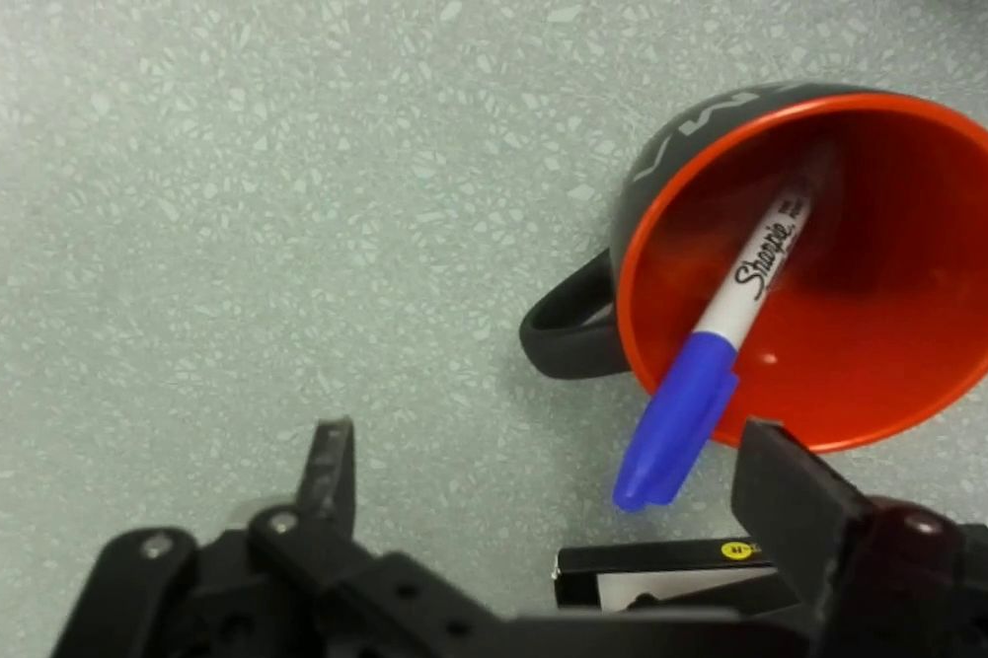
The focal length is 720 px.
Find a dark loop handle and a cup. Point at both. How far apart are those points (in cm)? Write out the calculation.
Dark loop handle: pixel (571, 343), depth ≈ 20.7 cm
Cup: pixel (892, 314), depth ≈ 19.6 cm
Gap across the image ≈ 8.5 cm
Depth gap = 20.7 - 19.6 = 1.1 cm
Distance = sqrt(gap across the image^2 + depth gap^2) = sqrt(8.5^2 + 1.1^2) = 8.6 cm
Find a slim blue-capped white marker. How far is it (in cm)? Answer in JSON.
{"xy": [699, 383], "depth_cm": 16.9}
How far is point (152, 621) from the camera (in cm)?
9.2
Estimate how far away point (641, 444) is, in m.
0.171
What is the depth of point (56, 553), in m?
0.379
